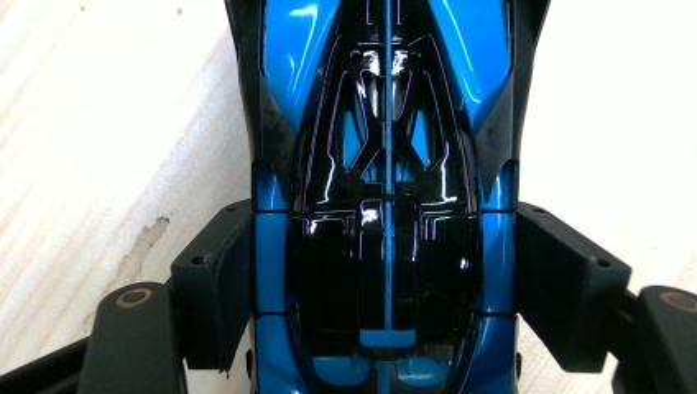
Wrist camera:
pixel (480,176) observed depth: 7 cm
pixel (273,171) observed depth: 7 cm
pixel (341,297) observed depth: 7 cm
